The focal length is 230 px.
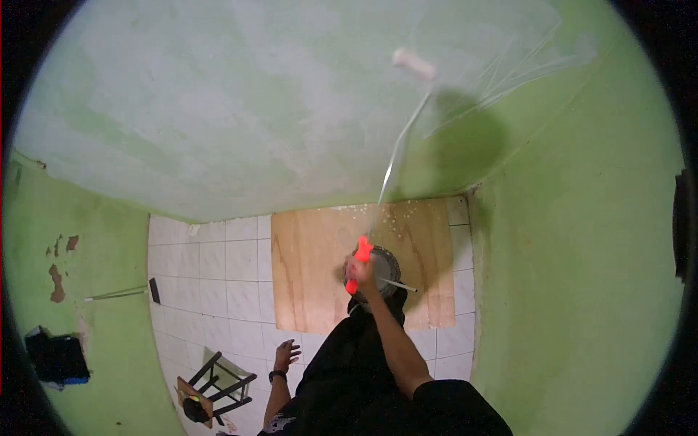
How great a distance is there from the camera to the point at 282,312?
1.438 metres

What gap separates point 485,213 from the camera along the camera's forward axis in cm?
115.3

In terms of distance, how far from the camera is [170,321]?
1554mm

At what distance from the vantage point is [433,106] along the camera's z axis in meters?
0.532

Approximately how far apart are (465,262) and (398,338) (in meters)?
1.107

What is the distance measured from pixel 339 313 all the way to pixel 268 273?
1.831ft

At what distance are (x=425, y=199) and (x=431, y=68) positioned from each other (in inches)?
44.21

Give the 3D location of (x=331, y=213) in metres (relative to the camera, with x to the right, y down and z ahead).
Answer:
(-0.115, -0.087, 1.529)

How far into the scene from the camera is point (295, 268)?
147.5 cm

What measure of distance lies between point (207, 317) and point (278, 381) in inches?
58.44

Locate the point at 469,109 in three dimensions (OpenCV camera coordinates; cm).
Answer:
(37.0, -35.7, 54.4)

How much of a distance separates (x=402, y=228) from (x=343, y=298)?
588 mm

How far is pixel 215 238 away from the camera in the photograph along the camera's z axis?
159.1cm

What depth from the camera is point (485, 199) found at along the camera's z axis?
114.1cm

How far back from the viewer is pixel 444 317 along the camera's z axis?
4.170 feet

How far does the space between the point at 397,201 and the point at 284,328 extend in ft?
3.856

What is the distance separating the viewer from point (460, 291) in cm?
128.0

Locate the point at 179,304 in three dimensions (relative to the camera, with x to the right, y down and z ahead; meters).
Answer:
(-1.584, 0.734, 1.577)
